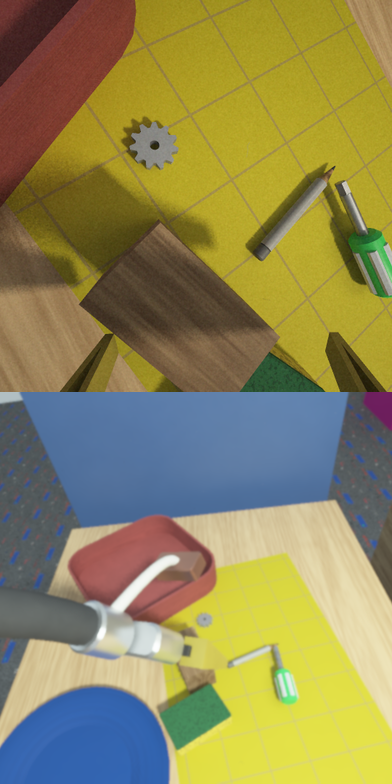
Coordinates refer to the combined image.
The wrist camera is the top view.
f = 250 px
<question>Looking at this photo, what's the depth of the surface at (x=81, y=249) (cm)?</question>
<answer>about 15.8 cm</answer>
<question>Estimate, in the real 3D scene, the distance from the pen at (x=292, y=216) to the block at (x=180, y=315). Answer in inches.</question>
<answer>about 4.1 in</answer>
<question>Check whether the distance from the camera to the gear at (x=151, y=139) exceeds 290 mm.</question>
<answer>no</answer>
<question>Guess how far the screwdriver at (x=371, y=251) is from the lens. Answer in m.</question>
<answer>about 0.166 m</answer>
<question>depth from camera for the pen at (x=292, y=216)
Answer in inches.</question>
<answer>about 6.8 in</answer>
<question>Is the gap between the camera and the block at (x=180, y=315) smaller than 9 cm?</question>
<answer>no</answer>
